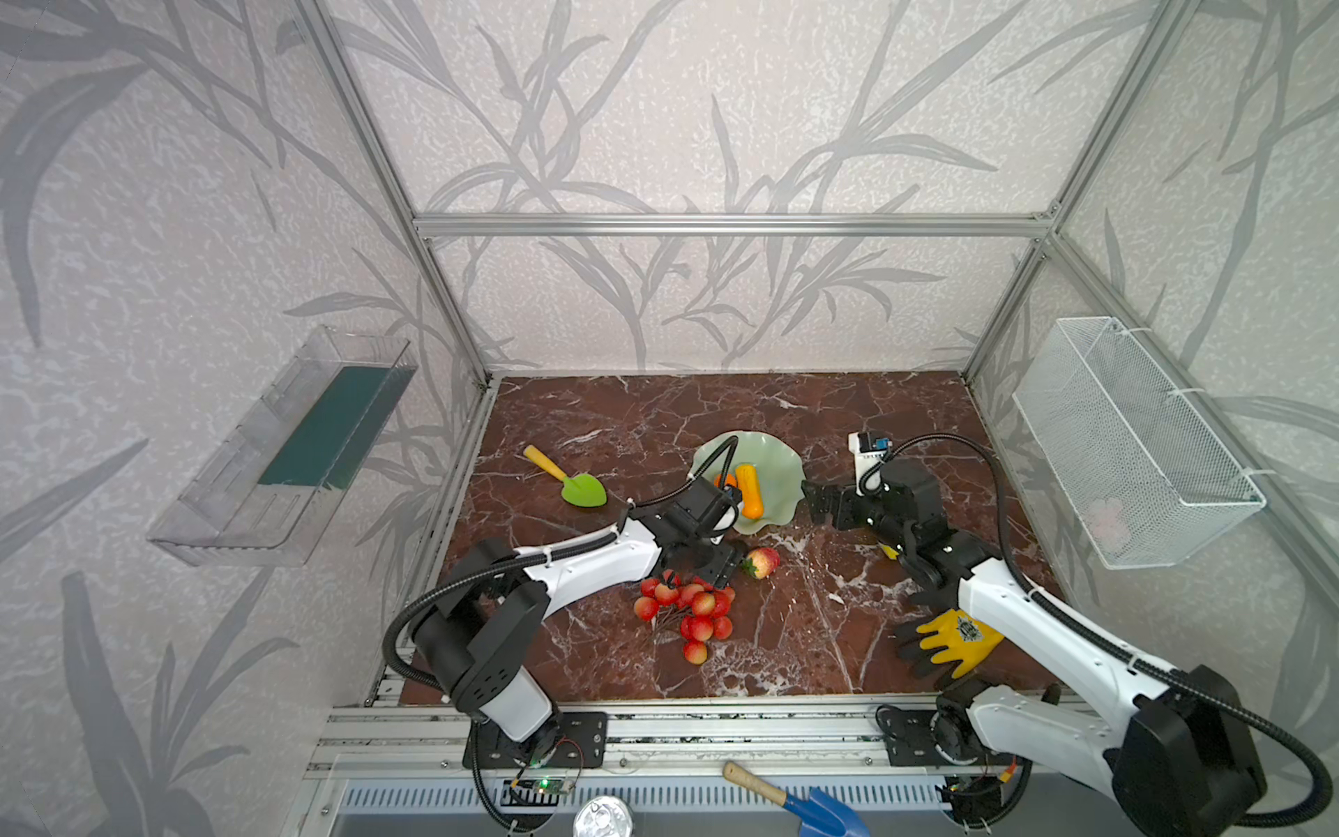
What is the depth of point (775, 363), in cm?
126.3
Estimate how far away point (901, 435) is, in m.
1.132
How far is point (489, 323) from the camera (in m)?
1.155
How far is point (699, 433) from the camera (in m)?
1.135
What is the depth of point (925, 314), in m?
1.160
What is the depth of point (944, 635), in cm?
83.5
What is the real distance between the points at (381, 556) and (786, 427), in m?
0.820
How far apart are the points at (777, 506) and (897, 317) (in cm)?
53.0
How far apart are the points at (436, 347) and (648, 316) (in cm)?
45.3
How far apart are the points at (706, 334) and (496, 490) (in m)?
0.567
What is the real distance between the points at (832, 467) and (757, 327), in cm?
36.3
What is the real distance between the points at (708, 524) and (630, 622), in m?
0.284
